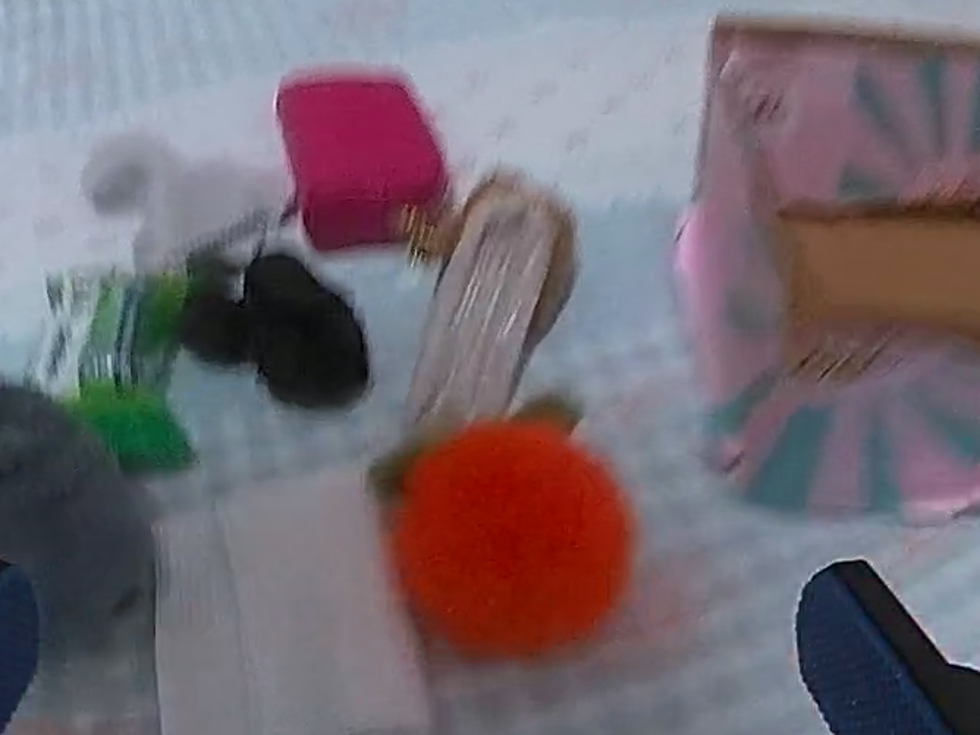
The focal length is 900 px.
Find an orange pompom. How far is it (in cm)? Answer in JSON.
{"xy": [511, 531], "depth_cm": 26.0}
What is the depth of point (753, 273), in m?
0.288
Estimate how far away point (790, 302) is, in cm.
25.0
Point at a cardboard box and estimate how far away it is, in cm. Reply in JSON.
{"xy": [967, 273], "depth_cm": 35.9}
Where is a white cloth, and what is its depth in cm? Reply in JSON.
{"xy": [282, 625], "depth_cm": 29.5}
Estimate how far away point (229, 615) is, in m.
0.300
